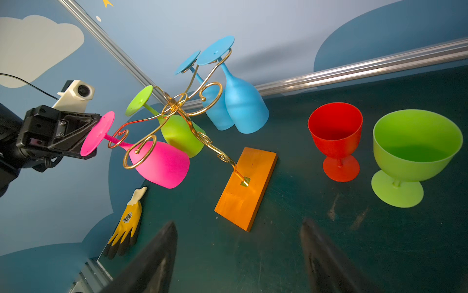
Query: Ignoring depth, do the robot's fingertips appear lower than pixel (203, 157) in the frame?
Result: Yes.
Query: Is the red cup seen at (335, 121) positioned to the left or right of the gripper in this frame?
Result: Right.
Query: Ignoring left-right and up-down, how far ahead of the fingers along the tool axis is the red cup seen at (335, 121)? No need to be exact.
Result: Around 10 in.
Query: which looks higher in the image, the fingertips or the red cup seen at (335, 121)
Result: The red cup seen at (335, 121).
